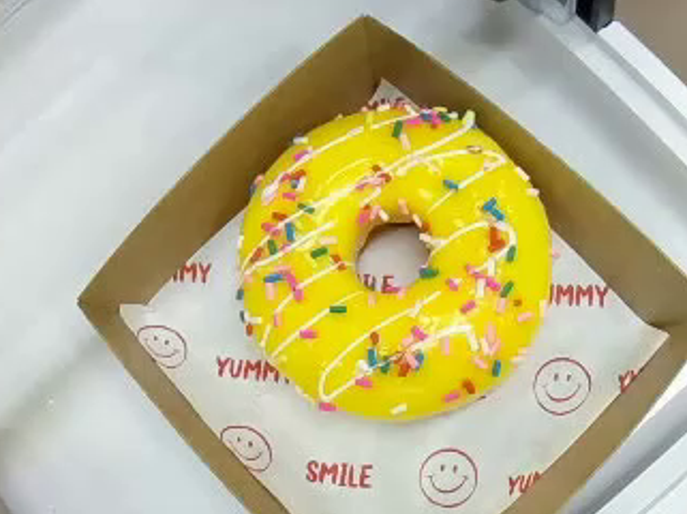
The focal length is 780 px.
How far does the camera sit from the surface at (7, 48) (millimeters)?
291
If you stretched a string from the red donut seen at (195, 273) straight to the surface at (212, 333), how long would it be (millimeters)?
Not found
